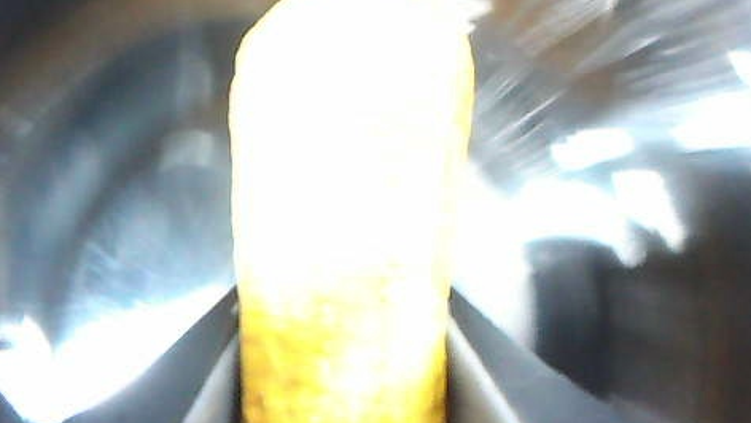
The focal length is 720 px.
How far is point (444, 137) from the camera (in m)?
0.098
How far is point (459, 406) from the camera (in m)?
0.105
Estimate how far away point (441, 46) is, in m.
0.099
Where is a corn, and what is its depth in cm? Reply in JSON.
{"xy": [349, 260], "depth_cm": 9.5}
